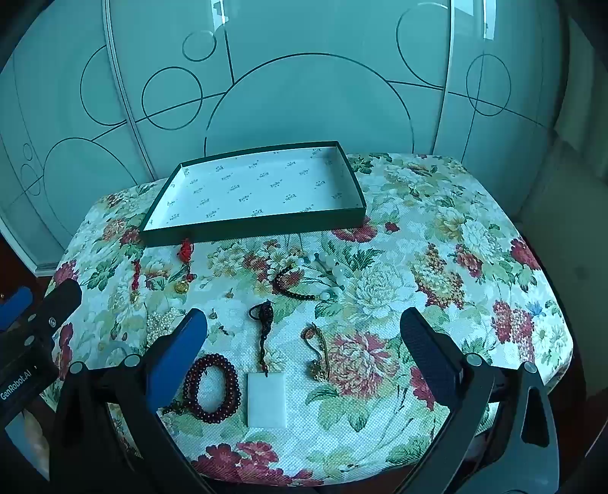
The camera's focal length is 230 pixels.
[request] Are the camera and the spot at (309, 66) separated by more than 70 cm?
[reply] No.
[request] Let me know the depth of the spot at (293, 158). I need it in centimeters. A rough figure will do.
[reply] 44
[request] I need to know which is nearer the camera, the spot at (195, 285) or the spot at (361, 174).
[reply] spot at (195, 285)
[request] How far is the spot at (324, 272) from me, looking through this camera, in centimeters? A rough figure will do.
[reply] 27
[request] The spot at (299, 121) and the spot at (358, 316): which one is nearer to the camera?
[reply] spot at (358, 316)
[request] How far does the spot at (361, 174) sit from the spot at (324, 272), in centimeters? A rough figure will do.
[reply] 22
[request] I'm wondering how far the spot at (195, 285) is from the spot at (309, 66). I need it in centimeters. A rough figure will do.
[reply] 43
